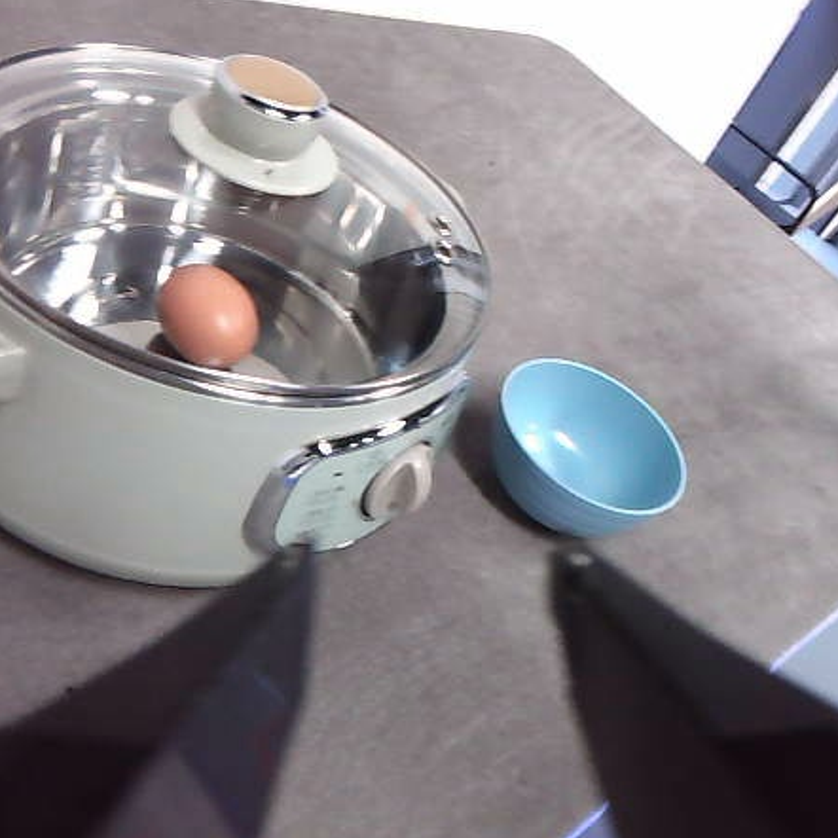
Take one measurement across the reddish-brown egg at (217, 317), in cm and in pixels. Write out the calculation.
True size ≈ 4.4 cm
Endpoints: (160, 317), (258, 317)
Size in pixels = 258 − 160 = 98 px
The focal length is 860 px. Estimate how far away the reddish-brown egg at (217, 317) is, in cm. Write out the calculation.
Distance from the camera = focal length × true size ÷ size in pixels = 860 × 4.4 ÷ 98 = 38.6 cm
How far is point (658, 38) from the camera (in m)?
1.321
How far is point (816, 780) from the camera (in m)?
0.061
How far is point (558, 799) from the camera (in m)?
0.382
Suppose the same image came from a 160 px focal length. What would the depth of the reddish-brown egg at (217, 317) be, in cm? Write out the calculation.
Distance from the camera = focal length × true size ÷ size in pixels = 160 × 4.4 ÷ 98 = 7.2 cm
